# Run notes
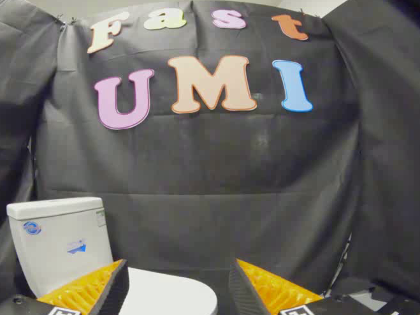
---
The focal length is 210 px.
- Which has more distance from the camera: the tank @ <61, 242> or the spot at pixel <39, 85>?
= spot at pixel <39, 85>
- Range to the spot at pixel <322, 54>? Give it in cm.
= 80.7
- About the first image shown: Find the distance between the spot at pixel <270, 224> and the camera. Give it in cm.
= 76.3
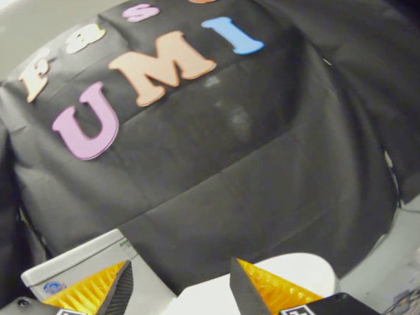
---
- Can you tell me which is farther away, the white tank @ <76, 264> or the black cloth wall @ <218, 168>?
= black cloth wall
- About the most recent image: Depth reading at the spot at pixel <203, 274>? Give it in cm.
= 62.7
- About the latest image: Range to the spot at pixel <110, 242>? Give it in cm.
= 43.7
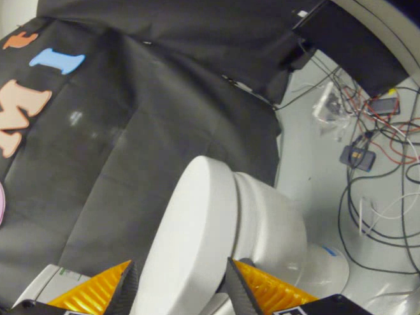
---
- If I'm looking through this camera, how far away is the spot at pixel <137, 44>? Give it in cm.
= 82.5
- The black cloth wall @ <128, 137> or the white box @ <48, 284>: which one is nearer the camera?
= white box
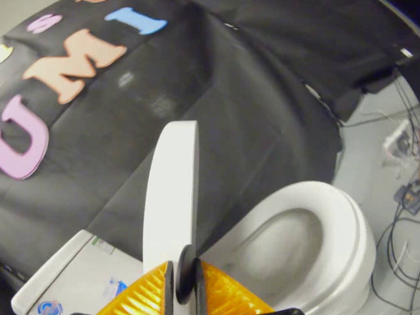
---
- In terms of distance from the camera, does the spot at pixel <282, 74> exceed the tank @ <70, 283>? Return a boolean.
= True
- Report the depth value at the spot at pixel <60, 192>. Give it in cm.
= 55.5
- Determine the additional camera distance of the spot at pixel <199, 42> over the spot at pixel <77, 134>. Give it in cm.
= 16.5
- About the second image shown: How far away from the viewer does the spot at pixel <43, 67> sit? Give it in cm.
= 71.1
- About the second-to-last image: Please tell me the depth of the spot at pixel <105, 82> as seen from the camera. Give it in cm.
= 73.5
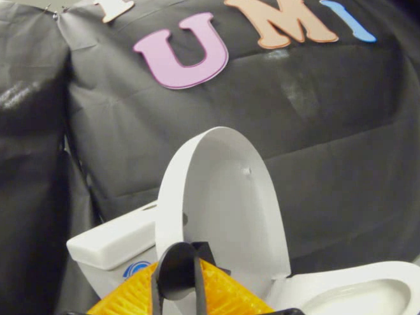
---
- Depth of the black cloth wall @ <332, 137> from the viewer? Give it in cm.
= 55.6
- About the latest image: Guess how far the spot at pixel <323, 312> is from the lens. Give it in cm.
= 23.3
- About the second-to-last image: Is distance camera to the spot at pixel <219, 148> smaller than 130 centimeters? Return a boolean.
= True
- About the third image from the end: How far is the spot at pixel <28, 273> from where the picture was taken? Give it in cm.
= 41.0
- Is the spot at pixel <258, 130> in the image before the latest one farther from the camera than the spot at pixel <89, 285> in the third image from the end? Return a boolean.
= True
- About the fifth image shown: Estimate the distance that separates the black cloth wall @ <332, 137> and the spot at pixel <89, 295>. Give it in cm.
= 86.1
